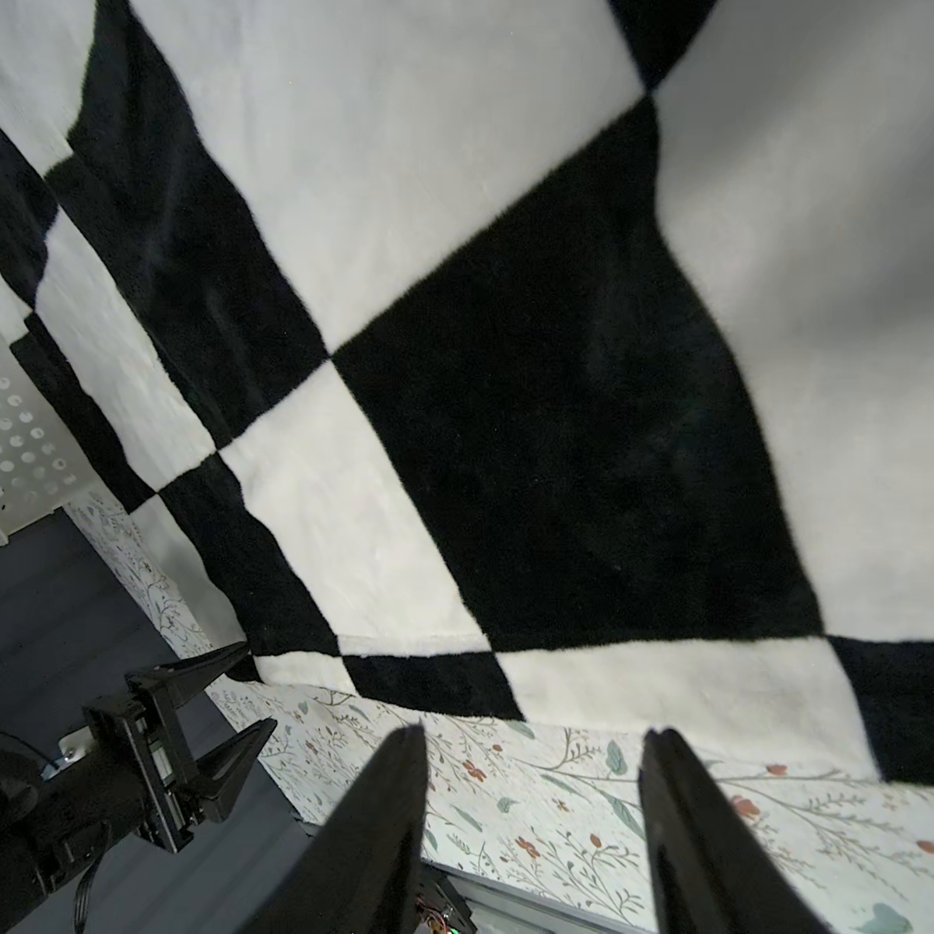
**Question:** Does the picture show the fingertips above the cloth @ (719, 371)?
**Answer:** No.

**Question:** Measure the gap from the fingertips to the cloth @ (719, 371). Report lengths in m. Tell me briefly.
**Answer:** The gap is 0.092 meters.

